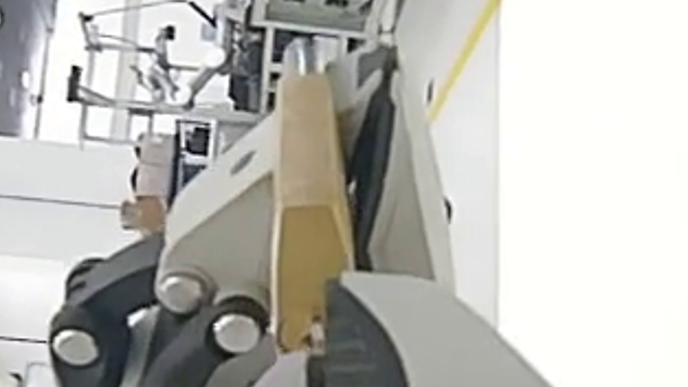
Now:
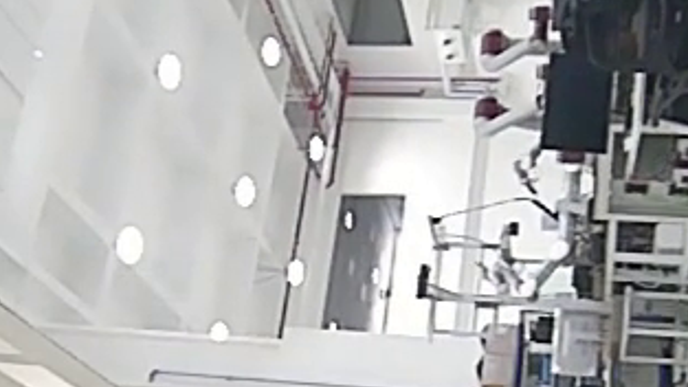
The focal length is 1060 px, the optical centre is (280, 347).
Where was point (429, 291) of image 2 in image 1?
[81, 95]
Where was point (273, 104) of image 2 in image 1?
out of view
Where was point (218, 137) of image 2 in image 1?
out of view
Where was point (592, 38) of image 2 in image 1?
out of view
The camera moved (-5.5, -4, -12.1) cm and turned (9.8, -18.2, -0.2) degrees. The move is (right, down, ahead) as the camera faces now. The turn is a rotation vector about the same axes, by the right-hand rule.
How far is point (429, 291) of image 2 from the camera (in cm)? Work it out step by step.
Same point in image 1: (81, 95)
Lens distortion: small
With the camera's turn undone = (81, 95) rotated by (-9.8, 18.2, 0.2) degrees = (423, 283)
Disparity in y = 283 - 291 = -8 px, too small to triangulate
Estimated depth: about 645.8 cm
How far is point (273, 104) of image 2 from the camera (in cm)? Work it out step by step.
Same point in image 1: out of view, so can't triangulate
Estimated depth: about 691.4 cm
